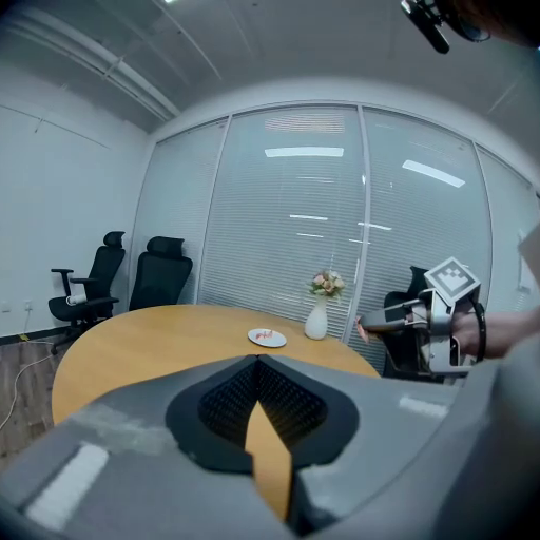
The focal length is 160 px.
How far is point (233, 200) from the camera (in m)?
1.092
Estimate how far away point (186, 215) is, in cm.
124.9
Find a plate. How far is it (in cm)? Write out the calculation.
Position in the image: (268, 339)
Opposite edges: (247, 335), (286, 341)
Apparent size = sqrt((286 - 247)^2 + (341 - 335)^2) = 39 px
True size ≈ 15.5 cm
Depth = focal length * true size / apparent size = 160 * 15.5 / 39 = 63.6 cm
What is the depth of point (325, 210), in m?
0.874
